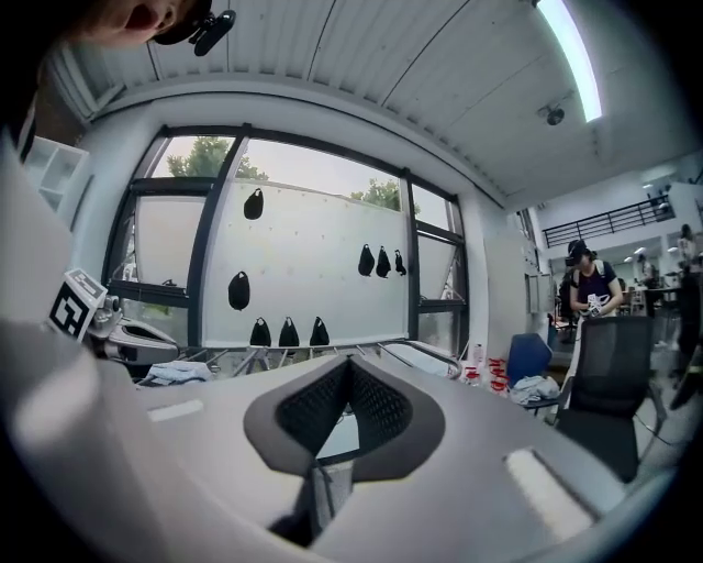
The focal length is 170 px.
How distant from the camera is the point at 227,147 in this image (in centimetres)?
98.7

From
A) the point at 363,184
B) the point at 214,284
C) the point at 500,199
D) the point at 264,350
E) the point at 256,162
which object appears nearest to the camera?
the point at 264,350

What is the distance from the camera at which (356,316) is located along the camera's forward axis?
129.3 centimetres

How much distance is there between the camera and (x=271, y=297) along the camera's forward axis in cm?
106.8

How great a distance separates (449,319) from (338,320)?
4.794ft

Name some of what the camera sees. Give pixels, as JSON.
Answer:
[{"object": "shirt", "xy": [176, 371]}]

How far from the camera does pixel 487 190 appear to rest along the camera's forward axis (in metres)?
1.87

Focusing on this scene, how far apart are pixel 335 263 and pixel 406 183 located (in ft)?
3.84

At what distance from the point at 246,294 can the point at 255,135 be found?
1373 millimetres

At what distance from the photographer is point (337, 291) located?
1.26 metres

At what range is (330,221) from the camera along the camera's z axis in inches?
51.08

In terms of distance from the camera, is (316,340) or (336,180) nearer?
(316,340)

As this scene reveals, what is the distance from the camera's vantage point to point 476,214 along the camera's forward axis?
1.71m

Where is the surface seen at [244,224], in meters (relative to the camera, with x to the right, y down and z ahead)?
(-0.784, -0.360, 1.042)

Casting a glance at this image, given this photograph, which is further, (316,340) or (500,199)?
(500,199)

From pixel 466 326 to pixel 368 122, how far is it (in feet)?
7.83

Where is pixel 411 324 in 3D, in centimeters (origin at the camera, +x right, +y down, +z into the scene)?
(51.5, 44.6, 141.1)

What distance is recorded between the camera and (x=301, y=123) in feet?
3.63
